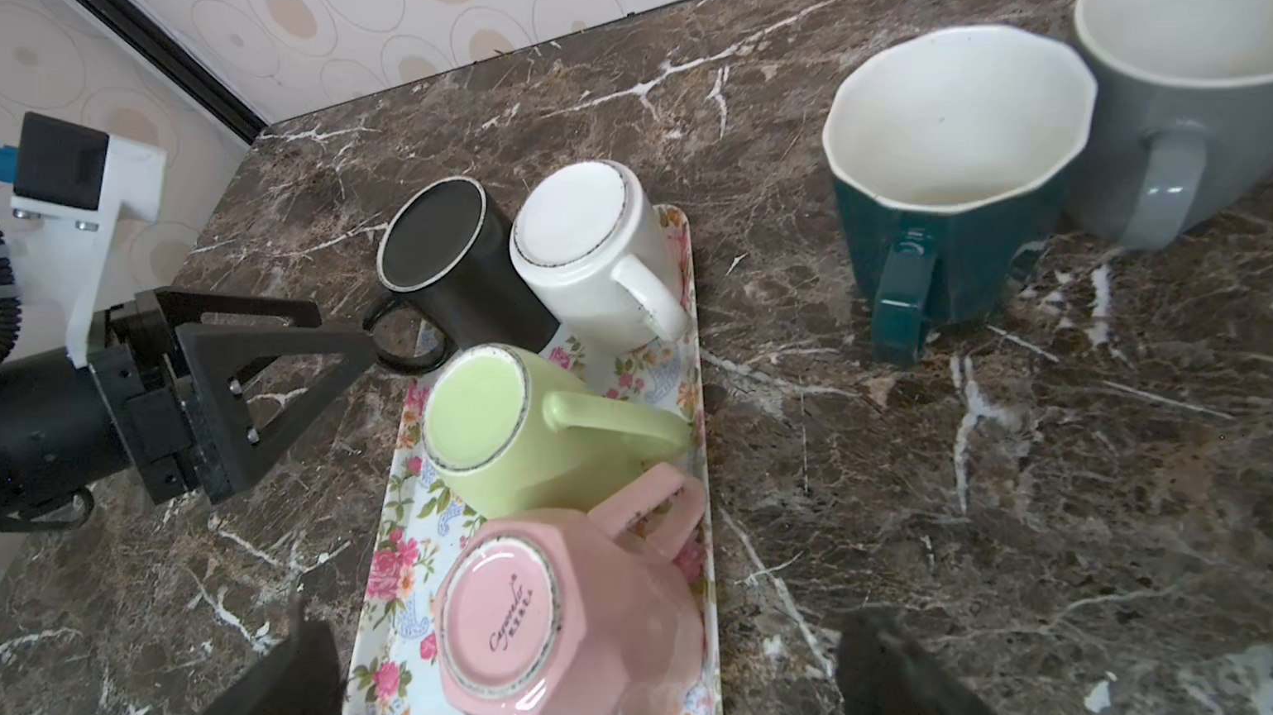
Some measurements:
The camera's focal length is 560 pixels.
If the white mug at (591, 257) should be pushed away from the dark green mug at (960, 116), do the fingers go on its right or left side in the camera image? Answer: right
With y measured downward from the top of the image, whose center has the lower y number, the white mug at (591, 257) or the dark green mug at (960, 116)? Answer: the dark green mug
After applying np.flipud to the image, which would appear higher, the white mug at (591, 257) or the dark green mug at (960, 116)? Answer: the white mug
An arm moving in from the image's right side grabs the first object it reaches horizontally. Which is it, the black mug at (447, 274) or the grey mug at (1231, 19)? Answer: the grey mug
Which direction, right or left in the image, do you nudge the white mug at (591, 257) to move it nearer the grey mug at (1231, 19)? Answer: right
